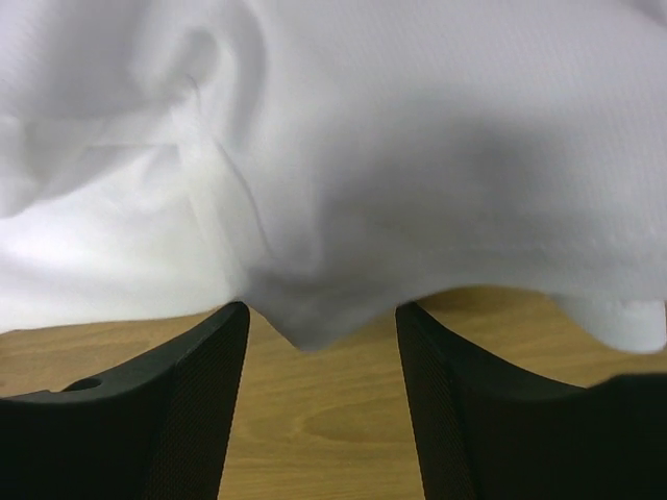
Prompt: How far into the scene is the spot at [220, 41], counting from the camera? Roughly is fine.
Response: Approximately 10 centimetres.

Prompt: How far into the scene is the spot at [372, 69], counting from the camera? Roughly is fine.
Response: Approximately 9 centimetres.

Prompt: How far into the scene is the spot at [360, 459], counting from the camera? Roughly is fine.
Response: Approximately 20 centimetres.

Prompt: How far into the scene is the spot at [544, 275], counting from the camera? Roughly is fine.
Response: Approximately 10 centimetres.

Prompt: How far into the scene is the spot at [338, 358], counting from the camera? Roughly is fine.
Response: Approximately 17 centimetres.

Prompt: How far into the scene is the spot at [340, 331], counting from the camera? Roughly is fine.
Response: Approximately 14 centimetres.

